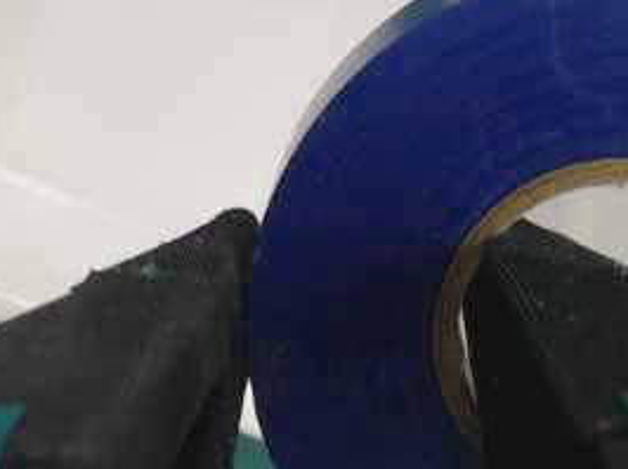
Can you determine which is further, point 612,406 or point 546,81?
point 546,81

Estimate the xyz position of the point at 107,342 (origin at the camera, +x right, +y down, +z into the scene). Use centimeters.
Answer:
(-1.6, 0.8, 11.6)

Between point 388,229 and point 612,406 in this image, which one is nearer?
point 612,406

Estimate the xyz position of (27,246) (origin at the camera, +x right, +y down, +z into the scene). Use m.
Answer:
(-0.059, 0.002, 0.312)

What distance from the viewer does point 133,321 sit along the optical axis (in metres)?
0.122

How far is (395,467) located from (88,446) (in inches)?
2.40

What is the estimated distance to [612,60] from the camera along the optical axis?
0.138 meters

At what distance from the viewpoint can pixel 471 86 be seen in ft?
0.461

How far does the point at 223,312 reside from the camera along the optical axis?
0.449 ft

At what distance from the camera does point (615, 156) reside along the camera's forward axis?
14.1cm

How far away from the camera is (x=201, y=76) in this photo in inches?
12.51

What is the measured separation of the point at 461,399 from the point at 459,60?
0.034 meters

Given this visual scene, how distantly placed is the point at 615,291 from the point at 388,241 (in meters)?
0.026

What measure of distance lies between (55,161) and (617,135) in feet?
0.644

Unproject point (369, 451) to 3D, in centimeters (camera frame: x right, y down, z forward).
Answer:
(0.6, 2.2, 15.0)

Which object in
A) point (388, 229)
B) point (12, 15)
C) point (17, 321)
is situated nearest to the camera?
point (17, 321)

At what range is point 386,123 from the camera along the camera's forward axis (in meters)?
0.142

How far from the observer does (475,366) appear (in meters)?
0.150

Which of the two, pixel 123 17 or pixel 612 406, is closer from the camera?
pixel 612 406

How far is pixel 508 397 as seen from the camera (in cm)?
12.8

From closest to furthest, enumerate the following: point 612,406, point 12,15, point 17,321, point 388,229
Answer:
point 612,406
point 17,321
point 388,229
point 12,15

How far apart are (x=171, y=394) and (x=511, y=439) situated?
30 millimetres
